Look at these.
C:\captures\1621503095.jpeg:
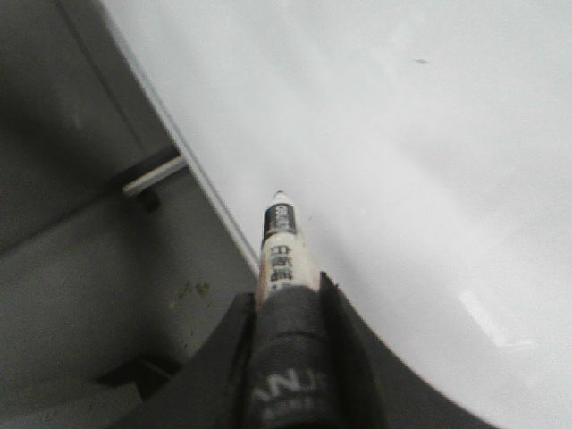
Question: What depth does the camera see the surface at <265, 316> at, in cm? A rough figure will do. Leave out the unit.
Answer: 10

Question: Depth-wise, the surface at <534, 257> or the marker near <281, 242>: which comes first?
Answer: marker near <281, 242>

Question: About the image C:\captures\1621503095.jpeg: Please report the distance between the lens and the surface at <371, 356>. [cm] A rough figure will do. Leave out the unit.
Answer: 8

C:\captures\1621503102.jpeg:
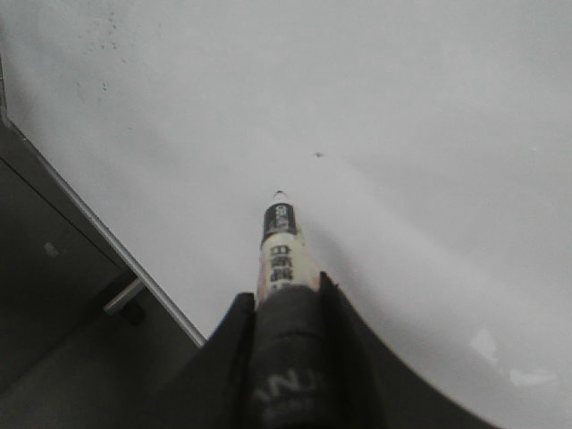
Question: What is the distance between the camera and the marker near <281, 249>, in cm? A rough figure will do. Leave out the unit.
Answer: 14

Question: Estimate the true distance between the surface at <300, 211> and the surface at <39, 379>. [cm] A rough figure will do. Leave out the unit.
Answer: 118

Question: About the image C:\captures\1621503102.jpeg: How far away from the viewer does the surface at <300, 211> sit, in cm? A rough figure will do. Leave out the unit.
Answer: 31

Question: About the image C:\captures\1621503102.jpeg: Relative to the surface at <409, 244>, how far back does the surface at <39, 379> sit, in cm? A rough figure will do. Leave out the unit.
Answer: 92

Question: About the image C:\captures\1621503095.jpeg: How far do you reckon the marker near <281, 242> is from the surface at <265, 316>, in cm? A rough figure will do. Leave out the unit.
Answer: 5

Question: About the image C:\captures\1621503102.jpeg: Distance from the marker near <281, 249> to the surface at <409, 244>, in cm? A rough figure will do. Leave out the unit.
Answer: 14

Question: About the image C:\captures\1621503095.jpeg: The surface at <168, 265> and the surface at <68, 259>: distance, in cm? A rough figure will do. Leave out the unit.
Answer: 28

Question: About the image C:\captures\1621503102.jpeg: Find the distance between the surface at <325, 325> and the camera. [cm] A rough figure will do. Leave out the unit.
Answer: 10

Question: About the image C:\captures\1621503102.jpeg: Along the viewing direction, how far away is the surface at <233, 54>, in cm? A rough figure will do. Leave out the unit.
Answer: 31

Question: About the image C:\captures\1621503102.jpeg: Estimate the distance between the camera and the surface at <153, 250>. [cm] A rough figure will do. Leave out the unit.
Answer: 47

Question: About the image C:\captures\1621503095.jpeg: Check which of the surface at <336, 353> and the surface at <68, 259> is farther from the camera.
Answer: surface at <68, 259>

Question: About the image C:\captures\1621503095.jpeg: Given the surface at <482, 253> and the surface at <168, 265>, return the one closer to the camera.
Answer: surface at <482, 253>

